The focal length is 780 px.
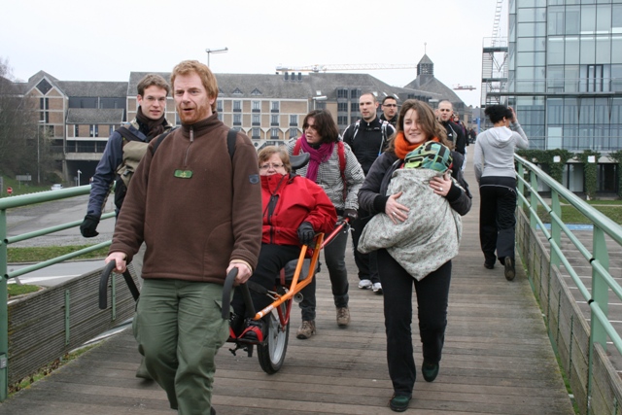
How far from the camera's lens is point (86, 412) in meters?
4.31

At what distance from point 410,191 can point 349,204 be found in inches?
70.4

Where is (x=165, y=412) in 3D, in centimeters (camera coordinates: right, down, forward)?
(-80, 113, 430)

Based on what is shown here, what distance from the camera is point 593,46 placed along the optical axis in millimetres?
56969

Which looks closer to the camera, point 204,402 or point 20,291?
point 204,402

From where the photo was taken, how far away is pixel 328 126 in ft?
19.9

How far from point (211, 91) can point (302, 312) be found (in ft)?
9.23

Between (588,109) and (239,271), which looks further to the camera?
(588,109)

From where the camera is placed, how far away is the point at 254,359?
5.38m

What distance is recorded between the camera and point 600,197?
61188mm

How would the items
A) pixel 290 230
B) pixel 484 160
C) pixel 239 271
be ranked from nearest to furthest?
pixel 239 271, pixel 290 230, pixel 484 160

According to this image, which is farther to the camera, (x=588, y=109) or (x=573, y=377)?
(x=588, y=109)

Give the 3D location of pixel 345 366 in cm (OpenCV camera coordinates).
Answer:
(23, 106, 521)

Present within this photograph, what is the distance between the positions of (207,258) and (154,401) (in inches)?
58.2

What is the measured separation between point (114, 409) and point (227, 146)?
180 cm

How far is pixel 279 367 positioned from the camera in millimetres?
5098

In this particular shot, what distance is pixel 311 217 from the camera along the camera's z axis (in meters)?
4.80

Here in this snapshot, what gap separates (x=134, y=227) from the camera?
3.57 m

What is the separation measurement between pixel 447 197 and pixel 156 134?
177cm

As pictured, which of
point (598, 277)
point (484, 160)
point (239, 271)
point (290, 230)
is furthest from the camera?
point (484, 160)

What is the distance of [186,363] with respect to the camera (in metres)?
3.31

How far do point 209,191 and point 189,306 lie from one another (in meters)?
0.50

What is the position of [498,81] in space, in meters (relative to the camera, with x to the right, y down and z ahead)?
(17.17, -11.60, 71.94)
